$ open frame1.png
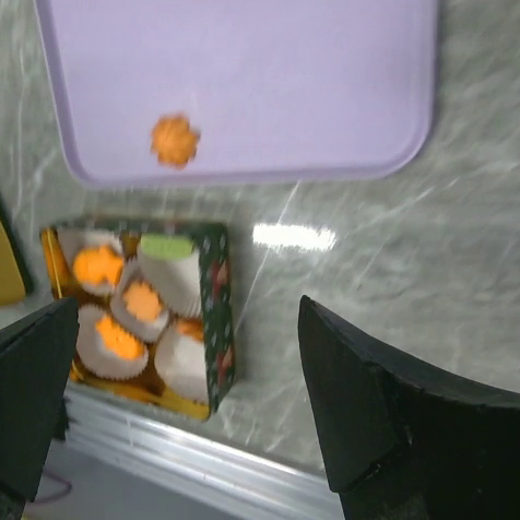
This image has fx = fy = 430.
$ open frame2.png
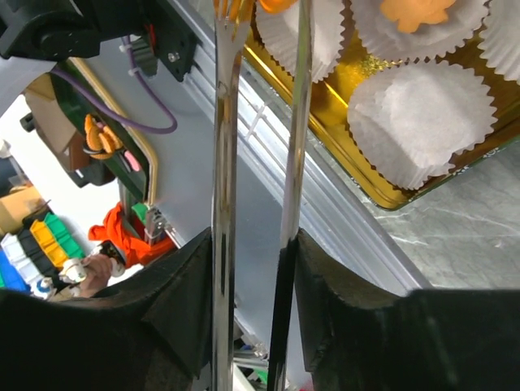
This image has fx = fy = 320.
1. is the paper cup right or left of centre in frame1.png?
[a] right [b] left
b
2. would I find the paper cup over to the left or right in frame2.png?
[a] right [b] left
a
